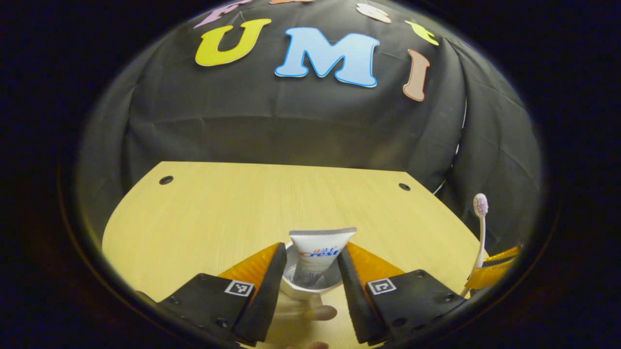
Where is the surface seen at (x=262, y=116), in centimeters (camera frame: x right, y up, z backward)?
(-16.0, 23.9, -46.2)

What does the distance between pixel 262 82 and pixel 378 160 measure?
0.56m

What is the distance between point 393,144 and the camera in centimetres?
56.9

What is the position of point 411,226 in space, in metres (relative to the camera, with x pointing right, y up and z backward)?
(0.284, -0.150, -0.350)

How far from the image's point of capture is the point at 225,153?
52.0 centimetres

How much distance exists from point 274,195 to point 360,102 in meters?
0.46

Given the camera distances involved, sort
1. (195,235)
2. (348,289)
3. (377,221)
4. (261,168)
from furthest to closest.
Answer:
1. (261,168)
2. (377,221)
3. (195,235)
4. (348,289)

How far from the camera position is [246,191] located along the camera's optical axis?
38.9cm

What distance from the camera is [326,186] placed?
1.553 feet

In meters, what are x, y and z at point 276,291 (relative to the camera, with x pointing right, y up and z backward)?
(-0.023, -0.085, -0.077)

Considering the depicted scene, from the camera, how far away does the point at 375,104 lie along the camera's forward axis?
48.0 cm

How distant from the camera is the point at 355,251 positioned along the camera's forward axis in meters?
0.12

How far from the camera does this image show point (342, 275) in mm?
96

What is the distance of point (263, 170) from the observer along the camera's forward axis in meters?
0.51

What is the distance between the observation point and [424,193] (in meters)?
0.53

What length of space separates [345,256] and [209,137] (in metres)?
0.59

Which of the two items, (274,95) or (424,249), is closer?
(424,249)

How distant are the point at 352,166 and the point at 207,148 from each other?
1.918ft

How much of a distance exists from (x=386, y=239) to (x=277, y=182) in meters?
0.35

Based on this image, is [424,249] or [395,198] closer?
[424,249]

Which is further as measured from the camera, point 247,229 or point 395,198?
point 395,198

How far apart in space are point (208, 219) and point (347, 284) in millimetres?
314

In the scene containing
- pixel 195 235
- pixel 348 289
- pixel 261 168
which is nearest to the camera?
pixel 348 289
